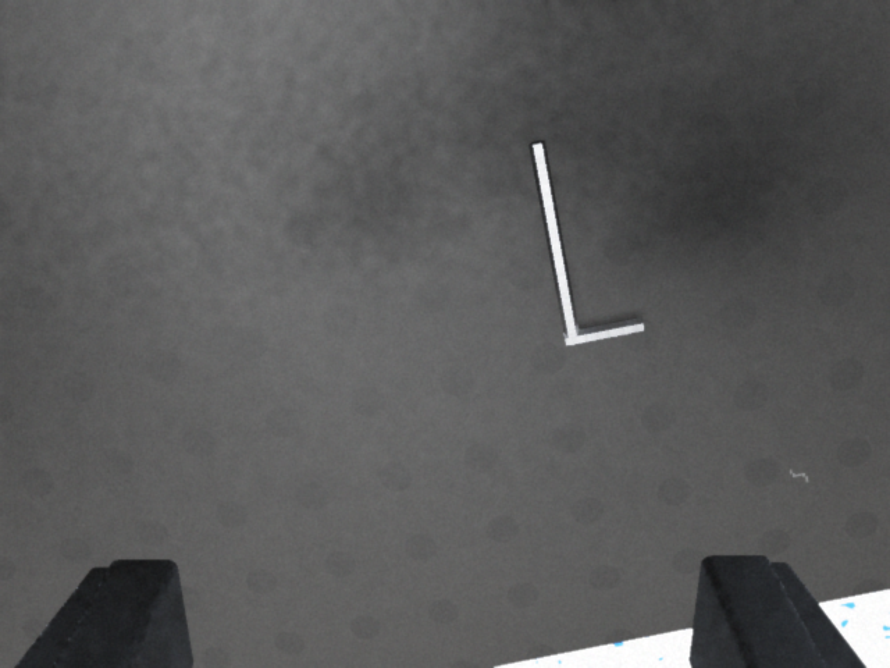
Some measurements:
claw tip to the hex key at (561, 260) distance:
11 cm
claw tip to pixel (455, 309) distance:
11 cm
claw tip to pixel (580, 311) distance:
12 cm
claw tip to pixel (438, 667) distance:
16 cm
